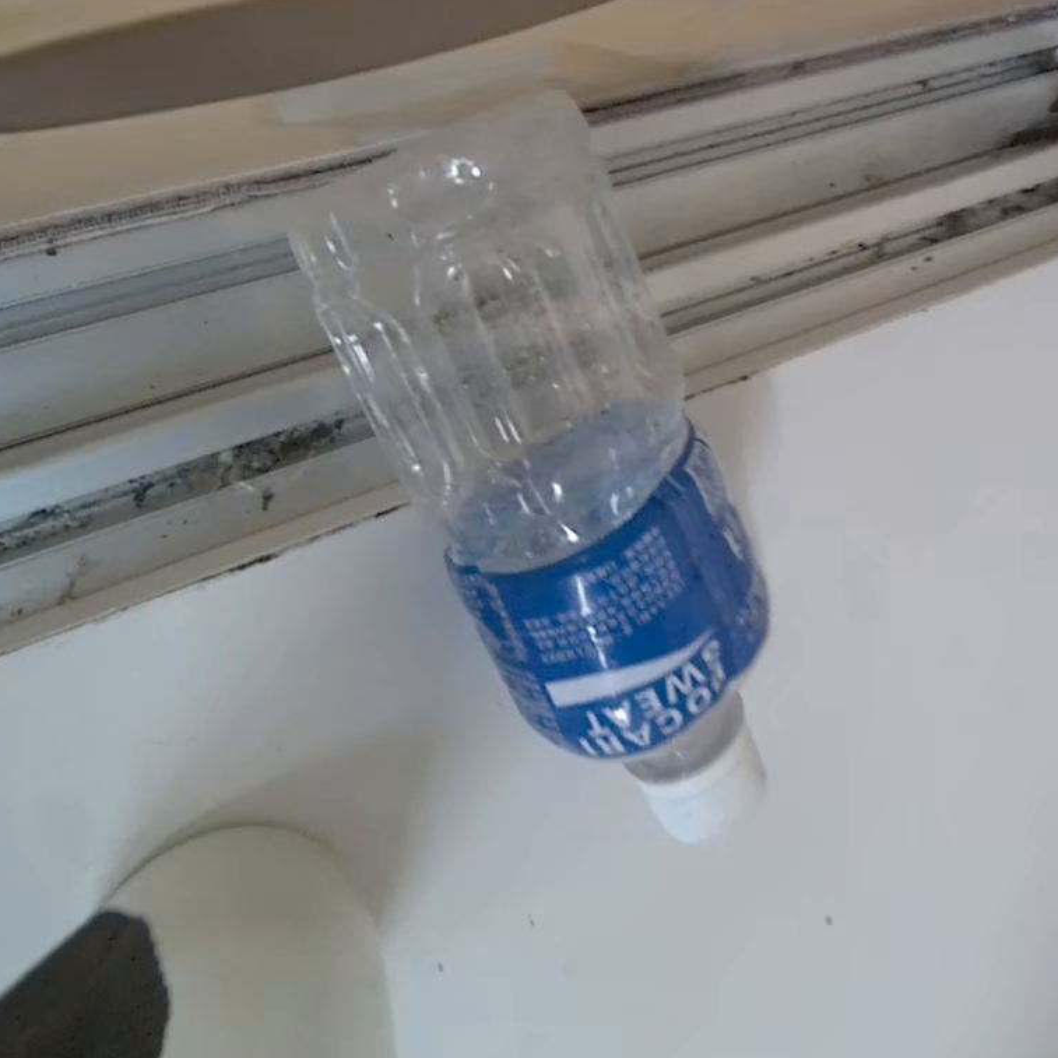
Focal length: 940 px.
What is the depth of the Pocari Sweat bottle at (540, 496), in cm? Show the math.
Physical size ≈ 5.4 cm
Edge pixels: (448, 533), (696, 436)
Apparent size = √((696 − 448)² + (533 − 436)²) = 266 px
Depth = focal length × physical size / apparent size = 940 × 5.4 / 266 = 19.1 cm
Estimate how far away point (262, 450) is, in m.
0.22
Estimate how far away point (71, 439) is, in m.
0.20
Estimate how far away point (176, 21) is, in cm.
10.6
